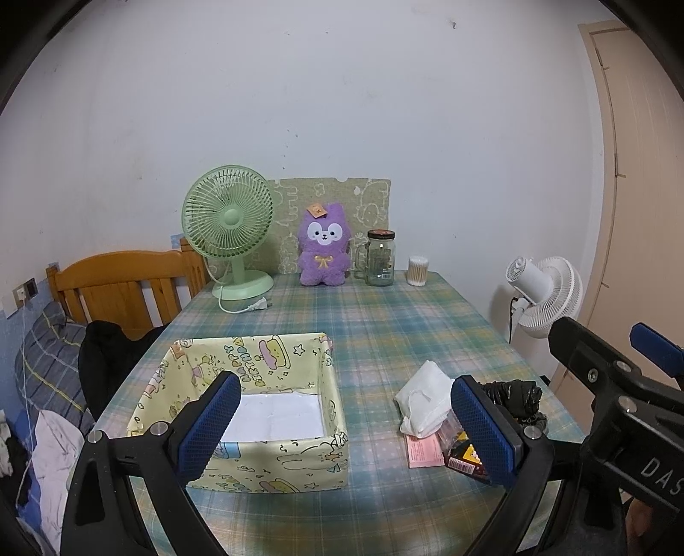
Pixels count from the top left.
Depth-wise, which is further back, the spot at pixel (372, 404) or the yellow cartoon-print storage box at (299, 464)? The spot at pixel (372, 404)
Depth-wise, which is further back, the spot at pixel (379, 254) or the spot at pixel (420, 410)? The spot at pixel (379, 254)
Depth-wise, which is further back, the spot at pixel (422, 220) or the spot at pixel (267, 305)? The spot at pixel (422, 220)
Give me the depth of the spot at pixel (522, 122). 60.4 centimeters
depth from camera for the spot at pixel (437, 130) 62.9 centimeters
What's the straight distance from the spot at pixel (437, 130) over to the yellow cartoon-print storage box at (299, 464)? 83.8 centimeters
